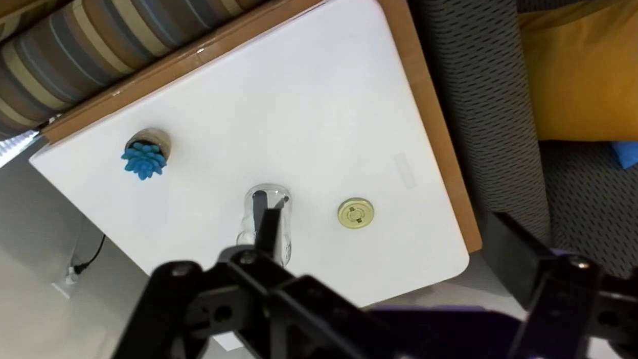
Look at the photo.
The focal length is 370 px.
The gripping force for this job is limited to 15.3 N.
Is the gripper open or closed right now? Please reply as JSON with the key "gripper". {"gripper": "open"}
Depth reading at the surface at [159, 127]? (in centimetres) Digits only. 58.8
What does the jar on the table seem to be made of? It seems to be made of clear glass or clear plastic.
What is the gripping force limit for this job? The gripping force limit is 15.3 N.
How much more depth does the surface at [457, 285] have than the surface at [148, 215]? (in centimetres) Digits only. 33.4
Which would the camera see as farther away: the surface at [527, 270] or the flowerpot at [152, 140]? flowerpot at [152, 140]
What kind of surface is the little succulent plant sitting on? It is sitting on a smooth white tabletop with rounded corners.
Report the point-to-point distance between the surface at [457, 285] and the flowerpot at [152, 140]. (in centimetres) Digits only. 84.8
